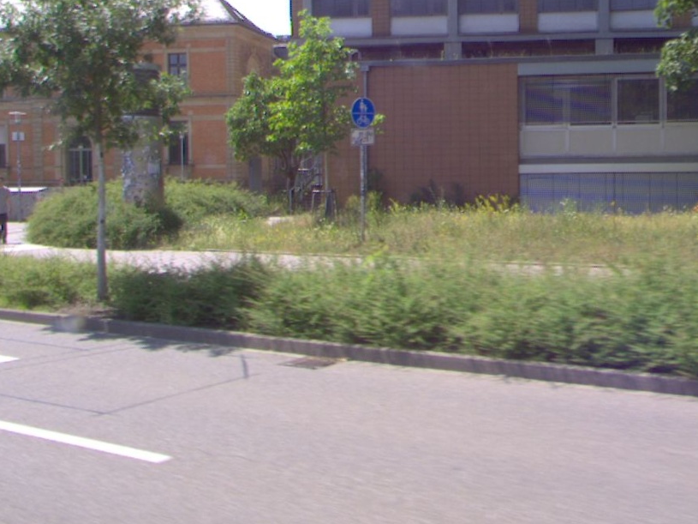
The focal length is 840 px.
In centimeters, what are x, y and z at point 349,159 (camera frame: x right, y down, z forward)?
(8, -310, 2695)

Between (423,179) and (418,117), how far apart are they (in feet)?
6.11

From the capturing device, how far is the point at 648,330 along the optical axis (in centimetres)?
671

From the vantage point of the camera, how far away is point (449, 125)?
1015 inches

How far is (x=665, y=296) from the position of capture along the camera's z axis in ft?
22.7

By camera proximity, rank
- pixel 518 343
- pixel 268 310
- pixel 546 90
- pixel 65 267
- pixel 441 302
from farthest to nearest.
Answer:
1. pixel 546 90
2. pixel 65 267
3. pixel 268 310
4. pixel 441 302
5. pixel 518 343

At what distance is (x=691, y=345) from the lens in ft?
20.8

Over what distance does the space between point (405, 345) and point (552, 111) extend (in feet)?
60.5

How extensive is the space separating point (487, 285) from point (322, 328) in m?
1.97

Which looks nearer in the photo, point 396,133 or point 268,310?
point 268,310

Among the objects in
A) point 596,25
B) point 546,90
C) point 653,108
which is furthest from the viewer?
point 596,25

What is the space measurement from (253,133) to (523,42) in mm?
12497

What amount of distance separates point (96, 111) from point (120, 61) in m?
1.06

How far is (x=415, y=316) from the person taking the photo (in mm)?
8121

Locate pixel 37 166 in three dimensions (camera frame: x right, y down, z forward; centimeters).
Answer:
(-1917, -587, 5654)

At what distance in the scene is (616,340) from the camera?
6.68 metres

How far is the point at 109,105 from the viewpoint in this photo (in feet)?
39.5

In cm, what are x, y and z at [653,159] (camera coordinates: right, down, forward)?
(908, -290, 2400)

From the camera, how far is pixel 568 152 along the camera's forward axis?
24.9 m

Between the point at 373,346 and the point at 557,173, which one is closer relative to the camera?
the point at 373,346

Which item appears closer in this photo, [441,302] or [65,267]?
[441,302]

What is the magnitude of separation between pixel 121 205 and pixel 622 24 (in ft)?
78.6

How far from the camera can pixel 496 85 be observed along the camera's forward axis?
82.6ft
